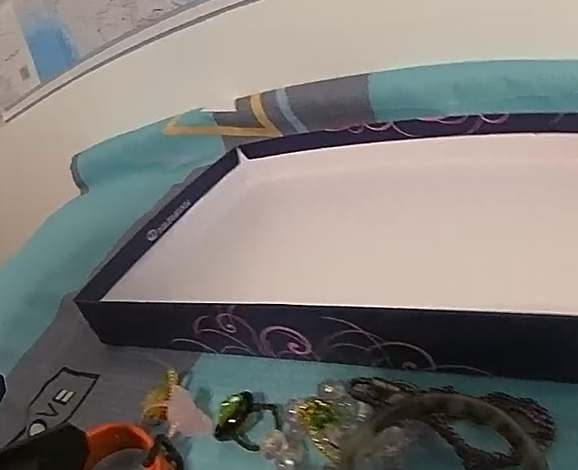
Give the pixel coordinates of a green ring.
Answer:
(237, 413)

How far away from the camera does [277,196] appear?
357 millimetres

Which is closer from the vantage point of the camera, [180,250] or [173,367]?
[173,367]

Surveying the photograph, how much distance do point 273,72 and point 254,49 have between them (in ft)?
0.098

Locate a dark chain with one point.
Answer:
(490, 460)

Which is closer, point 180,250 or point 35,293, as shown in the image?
point 180,250

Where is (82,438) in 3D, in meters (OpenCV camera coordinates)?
(-0.075, 0.063, 0.155)

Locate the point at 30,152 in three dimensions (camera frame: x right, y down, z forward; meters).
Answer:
(-0.419, -0.153, 0.740)

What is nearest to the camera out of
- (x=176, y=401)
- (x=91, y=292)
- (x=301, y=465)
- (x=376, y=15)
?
(x=301, y=465)

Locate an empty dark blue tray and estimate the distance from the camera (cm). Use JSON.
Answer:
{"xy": [411, 352], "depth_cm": 17.2}

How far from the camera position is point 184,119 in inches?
20.88

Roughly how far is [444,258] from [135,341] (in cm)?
16.4

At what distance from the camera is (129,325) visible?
0.830 ft

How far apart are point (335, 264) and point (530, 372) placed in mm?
123

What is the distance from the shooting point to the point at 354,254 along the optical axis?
25.9 centimetres

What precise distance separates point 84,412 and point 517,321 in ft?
0.687

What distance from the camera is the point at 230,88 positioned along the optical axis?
1.647 feet

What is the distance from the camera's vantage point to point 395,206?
0.946 feet

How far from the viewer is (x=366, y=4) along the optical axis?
0.392m

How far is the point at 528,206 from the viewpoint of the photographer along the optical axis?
245mm
